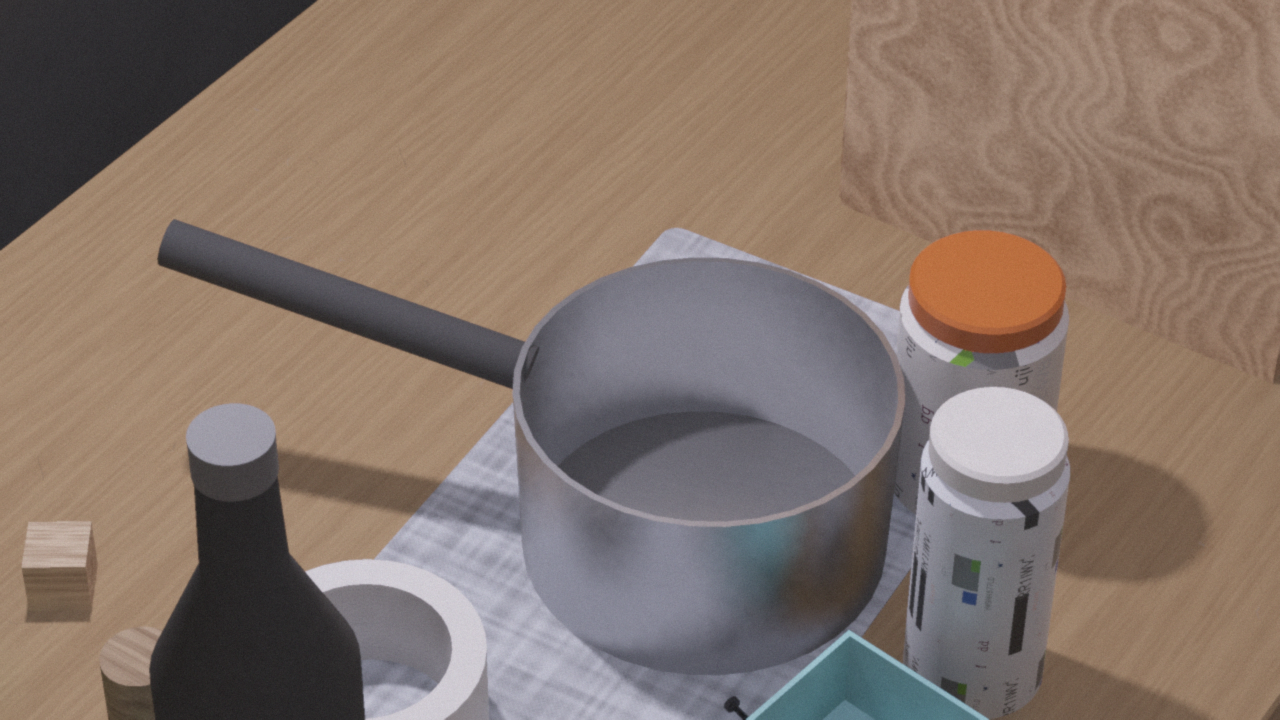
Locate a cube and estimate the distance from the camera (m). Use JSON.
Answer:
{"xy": [59, 566], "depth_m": 1.441}

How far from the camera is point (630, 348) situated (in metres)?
1.514

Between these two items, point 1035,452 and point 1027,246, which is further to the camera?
point 1027,246

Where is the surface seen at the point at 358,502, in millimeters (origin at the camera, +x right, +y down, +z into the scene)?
(-129, 65, 1510)

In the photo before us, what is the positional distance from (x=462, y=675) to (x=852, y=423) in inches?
9.47

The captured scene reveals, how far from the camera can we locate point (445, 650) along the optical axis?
4.606 ft

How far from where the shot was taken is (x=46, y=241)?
1642 mm

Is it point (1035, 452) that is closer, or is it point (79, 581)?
point (1035, 452)

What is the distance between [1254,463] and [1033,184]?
0.563 feet

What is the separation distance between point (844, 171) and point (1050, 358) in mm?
249

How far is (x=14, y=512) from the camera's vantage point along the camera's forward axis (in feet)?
4.934

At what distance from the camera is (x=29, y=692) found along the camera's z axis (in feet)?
4.673

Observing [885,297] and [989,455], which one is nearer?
[989,455]

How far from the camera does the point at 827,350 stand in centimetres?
149.5

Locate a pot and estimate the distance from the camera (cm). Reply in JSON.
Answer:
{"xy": [663, 437], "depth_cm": 153.6}

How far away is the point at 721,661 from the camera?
1427 mm

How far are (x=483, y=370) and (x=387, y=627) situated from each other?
0.394 ft

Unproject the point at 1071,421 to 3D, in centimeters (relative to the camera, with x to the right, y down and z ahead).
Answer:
(20.3, 2.9, 155.3)

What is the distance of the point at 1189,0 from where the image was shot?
1.467m
